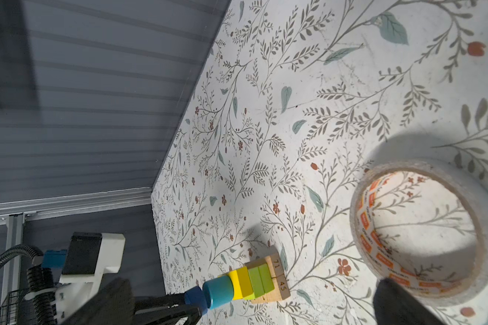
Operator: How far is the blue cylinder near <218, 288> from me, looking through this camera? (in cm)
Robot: Around 29.3 cm.
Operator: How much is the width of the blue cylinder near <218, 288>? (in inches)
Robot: Something like 1.3 in.
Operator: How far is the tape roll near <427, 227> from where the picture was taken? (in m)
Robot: I'd say 0.183 m.
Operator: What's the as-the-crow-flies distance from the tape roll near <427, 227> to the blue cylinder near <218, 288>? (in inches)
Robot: Around 8.9 in.
